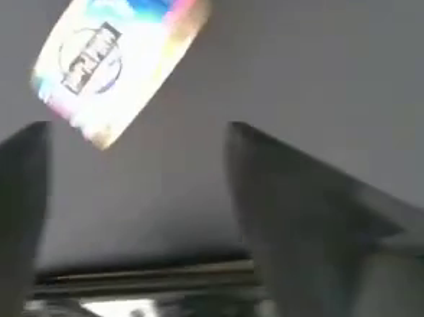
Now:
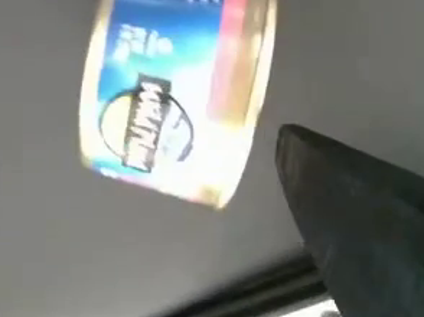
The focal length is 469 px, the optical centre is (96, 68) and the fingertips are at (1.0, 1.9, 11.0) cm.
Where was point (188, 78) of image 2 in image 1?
[134, 36]
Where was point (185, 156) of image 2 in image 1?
[105, 89]
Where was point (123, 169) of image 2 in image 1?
[59, 86]
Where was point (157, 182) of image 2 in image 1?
[76, 108]
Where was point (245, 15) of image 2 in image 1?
[180, 26]
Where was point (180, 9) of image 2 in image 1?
out of view
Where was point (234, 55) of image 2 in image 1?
[163, 40]
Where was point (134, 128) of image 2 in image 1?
[84, 56]
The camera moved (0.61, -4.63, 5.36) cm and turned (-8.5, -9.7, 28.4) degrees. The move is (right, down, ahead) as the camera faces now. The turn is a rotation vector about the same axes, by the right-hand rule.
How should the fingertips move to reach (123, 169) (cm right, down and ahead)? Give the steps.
Match in image 1: (59, 86)
Lens distortion: small
Corrected for the turn = (59, 86) rotated by (8.5, 9.7, -28.4) degrees = (132, 15)
Disparity in y = 15 - 169 = -154 px
Pixels from centre = 15 - 68 = -53 px
Depth = (focal length * move down - pixels from centre * move ahead) / disparity = (469 * (-4.63) - (-53) * 5.36) / (-154) = (-2171.47 - (-284.08)) / (-154) = -1887.39 / (-154) = 12.3 cm
Right of the camera = (x - centre x) * depth / focal length = (123 - 96) * 12.3 / 469 = 0.7 cm
Down from the camera = (y - centre y) * depth / focal length = (169 - 68) * 12.3 / 469 = 2.6 cm
From the fingertips = (right, down, depth) - fingertips = (0.7, 2.6, 12.3) - (1.0, 1.9, 11.0) = (-0.3, 0.7, 1.3) cm
If I closed now, would that point be between the fingertips? maybe
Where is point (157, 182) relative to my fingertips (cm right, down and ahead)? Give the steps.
Match in image 1: (76, 108)
Lens distortion: small
Corrected for the turn = (76, 108) rotated by (8.5, 9.7, -28.4) degrees = (157, 26)
Disparity in y = 26 - 182 = -156 px
Pixels from centre = 26 - 68 = -42 px
Depth = (focal length * move down - pixels from centre * move ahead) / disparity = (469 * (-4.63) - (-42) * 5.36) / (-156) = (-2171.47 - (-225.12)) / (-156) = -1946.35 / (-156) = 12.5 cm
Right of the camera = (x - centre x) * depth / focal length = (157 - 96) * 12.5 / 469 = 1.6 cm
Down from the camera = (y - centre y) * depth / focal length = (182 - 68) * 12.5 / 469 = 3.0 cm
From the fingertips = (right, down, depth) - fingertips = (1.6, 3.0, 12.5) - (1.0, 1.9, 11.0) = (0.6, 1.1, 1.5) cm
If I closed now, would that point be between the fingertips? maybe
